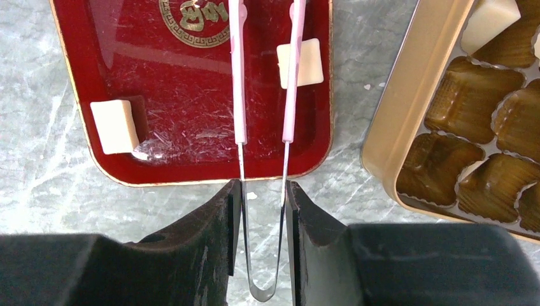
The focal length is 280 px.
In terms of the image's left and right, which way does the red tray at (147, 47) go to reach the tweezers at (263, 294)? Answer: Right.
Tell me if the red tray at (147, 47) is up or down from the tweezers at (263, 294) in this photo. Answer: Up.
